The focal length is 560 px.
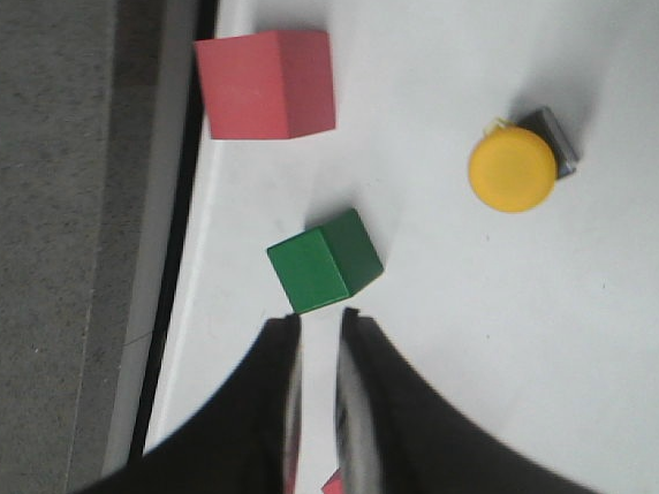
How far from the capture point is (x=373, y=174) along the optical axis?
365 mm

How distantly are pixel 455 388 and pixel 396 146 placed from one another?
0.16 meters

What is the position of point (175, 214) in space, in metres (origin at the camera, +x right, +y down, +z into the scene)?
(-0.129, -0.027, 0.469)

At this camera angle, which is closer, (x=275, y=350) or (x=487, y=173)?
(x=275, y=350)

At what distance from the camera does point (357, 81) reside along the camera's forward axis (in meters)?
0.35

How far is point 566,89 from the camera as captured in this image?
293 mm

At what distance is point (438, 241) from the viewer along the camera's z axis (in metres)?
0.36

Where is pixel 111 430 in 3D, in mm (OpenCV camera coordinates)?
(-196, 164, 511)

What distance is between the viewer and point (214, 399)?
0.09 meters

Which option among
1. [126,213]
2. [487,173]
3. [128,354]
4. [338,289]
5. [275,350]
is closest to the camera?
[275,350]

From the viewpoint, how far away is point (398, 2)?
0.32 metres

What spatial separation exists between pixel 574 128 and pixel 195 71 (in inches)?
9.83

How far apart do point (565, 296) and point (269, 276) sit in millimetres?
211

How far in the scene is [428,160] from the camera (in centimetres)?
34.3

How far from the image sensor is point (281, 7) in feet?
1.17

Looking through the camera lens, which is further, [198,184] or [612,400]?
[198,184]

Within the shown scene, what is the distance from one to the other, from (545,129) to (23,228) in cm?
36.7

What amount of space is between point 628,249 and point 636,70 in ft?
0.30

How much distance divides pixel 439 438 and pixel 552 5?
27.3 centimetres

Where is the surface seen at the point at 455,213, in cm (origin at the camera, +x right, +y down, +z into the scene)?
(7.6, -2.0, 34.4)

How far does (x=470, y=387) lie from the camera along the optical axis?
375 millimetres

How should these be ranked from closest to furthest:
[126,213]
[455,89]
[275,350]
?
[275,350] → [455,89] → [126,213]
